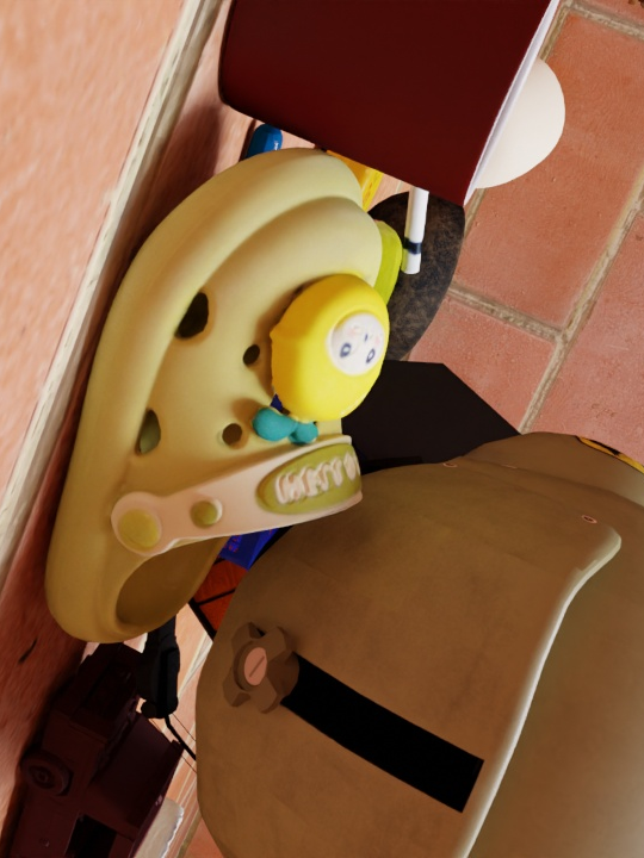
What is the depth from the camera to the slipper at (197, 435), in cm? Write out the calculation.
Opposite edges: (281, 149), (165, 623)
True span parallel to the image plane ≈ 15.9 cm
Span in the image = √((281 - 165)² + (623 - 149)²) = 488 px
Focal length ≈ 1090 px
Depth = focal length × true span / span in the image = 1090 × 15.9 / 488 = 35.5 cm
